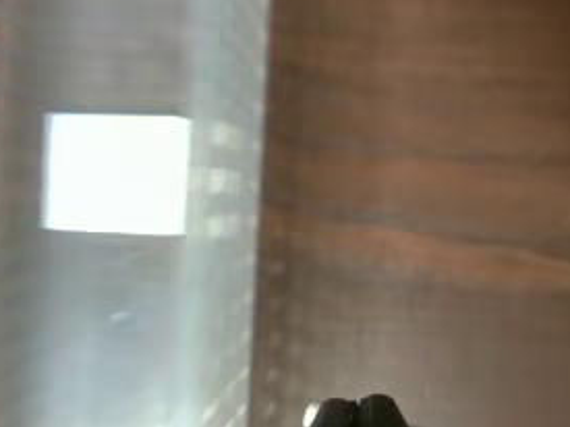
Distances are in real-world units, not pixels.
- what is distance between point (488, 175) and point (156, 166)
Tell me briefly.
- Around 12.4 cm, point to point.
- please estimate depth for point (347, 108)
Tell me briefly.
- It's about 24.6 cm away.
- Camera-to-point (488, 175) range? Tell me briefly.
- The depth is 23.5 cm.
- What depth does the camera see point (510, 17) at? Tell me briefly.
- I'd estimate 23.2 cm.
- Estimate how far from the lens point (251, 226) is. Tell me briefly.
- 25.5 cm, roughly.
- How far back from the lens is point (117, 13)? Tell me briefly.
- About 26.3 cm from the camera.
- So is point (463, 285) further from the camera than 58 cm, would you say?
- no
